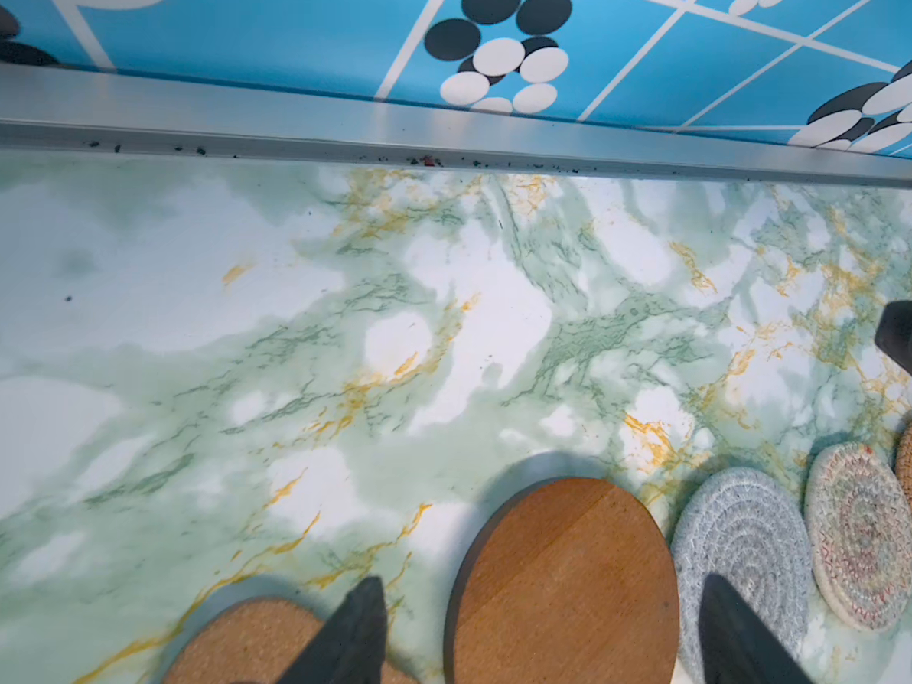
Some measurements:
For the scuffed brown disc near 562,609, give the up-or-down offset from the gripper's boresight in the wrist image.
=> down: 111 mm
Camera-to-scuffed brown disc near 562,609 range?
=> 212 mm
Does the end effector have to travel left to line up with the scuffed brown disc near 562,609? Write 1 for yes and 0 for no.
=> 0
